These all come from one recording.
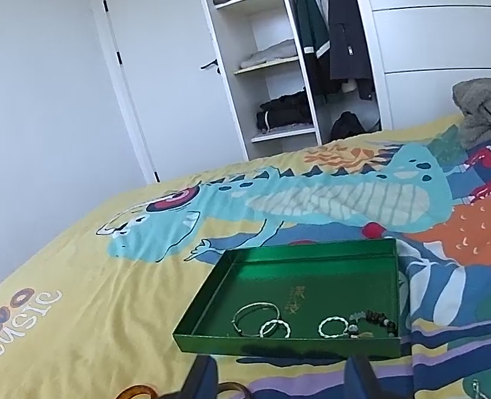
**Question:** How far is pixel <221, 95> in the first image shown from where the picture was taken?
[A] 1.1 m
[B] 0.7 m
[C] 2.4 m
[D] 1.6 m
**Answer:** [C] 2.4 m

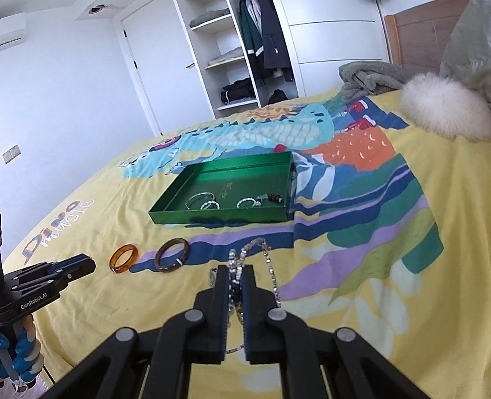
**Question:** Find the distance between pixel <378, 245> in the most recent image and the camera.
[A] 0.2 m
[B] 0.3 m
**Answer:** [B] 0.3 m

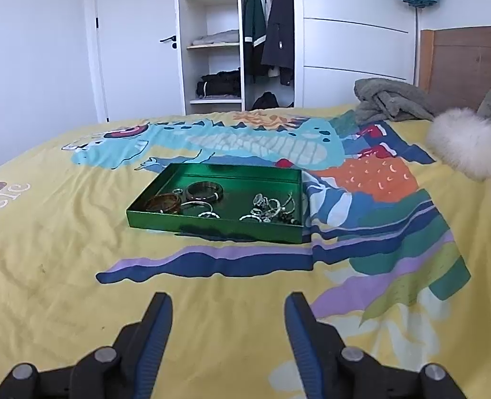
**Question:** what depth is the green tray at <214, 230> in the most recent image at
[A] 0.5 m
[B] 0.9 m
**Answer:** [A] 0.5 m

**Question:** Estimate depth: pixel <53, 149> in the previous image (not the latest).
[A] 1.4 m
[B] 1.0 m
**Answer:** [A] 1.4 m

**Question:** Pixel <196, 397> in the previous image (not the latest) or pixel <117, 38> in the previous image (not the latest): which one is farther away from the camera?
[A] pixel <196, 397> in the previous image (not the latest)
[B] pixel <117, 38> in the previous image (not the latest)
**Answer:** [B] pixel <117, 38> in the previous image (not the latest)

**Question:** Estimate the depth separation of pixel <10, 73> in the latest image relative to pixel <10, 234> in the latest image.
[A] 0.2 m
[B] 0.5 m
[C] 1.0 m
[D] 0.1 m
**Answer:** [C] 1.0 m

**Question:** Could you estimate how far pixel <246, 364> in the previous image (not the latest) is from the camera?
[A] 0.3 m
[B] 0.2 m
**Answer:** [B] 0.2 m

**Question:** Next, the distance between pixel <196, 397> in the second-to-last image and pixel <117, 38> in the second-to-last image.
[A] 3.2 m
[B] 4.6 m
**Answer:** [A] 3.2 m

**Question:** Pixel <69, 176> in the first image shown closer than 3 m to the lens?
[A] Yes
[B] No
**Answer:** [A] Yes

